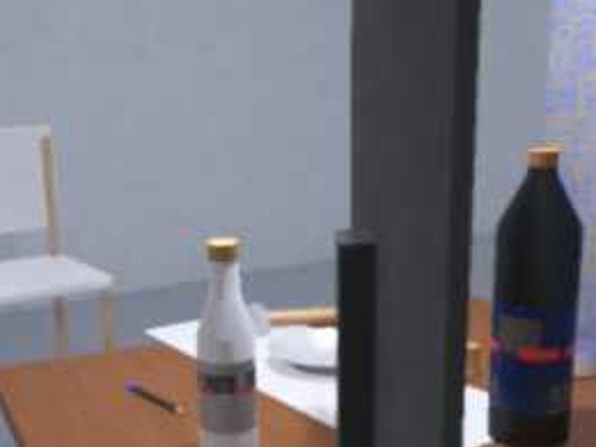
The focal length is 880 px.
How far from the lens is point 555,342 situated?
901 mm

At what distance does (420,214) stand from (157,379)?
829 mm

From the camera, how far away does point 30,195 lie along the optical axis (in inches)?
104.22

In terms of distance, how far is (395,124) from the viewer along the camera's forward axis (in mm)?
491

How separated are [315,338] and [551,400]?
434 mm

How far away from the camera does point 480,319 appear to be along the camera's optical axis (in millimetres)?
1419

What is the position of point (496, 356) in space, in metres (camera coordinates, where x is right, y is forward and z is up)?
(0.211, 0.932, -0.142)

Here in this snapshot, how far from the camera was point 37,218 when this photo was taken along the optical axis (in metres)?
2.667

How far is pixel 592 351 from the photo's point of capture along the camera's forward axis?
113.9 centimetres

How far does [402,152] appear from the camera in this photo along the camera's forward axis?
1.504ft

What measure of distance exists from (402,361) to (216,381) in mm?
435

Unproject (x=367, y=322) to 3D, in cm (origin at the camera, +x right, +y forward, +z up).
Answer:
(4.8, 60.6, -6.8)

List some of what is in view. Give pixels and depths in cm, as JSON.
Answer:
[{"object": "monitor", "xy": [425, 319], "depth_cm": 37.4}, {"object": "bottle", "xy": [535, 310], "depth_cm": 89.4}]

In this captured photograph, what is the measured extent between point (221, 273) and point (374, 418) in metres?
0.278

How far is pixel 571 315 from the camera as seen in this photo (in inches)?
35.65
